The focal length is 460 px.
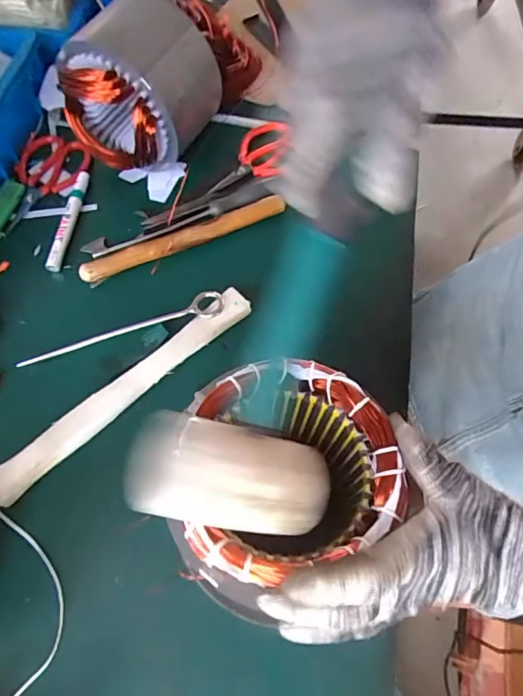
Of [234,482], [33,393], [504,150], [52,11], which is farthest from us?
[504,150]

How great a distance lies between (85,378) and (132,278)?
126mm

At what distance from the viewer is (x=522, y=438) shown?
39.6cm

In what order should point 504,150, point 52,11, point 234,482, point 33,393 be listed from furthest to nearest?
point 504,150 > point 52,11 > point 33,393 > point 234,482

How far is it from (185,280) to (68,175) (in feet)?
0.712

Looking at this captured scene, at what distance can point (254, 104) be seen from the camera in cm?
62.5

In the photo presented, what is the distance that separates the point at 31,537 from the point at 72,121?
0.446m

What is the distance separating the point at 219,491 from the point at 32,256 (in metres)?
0.450

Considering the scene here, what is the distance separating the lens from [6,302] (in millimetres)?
503

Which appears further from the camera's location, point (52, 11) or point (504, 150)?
point (504, 150)

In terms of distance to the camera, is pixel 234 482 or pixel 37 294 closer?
pixel 234 482

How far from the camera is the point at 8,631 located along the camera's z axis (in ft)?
1.237

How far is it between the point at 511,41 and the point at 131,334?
1.646 meters

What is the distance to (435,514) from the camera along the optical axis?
0.254 m

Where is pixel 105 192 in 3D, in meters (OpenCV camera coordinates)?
(-0.194, -0.194, 0.569)

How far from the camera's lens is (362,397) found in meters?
0.285

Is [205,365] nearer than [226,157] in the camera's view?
Yes

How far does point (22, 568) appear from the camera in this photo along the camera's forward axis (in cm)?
39.7

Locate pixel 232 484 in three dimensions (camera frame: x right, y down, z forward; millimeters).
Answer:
(-13, 62, 206)

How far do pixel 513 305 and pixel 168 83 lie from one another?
16.59 inches

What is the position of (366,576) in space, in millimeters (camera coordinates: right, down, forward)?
(51, 111, 222)

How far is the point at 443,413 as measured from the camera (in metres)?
0.517

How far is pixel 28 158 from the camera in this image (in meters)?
0.608
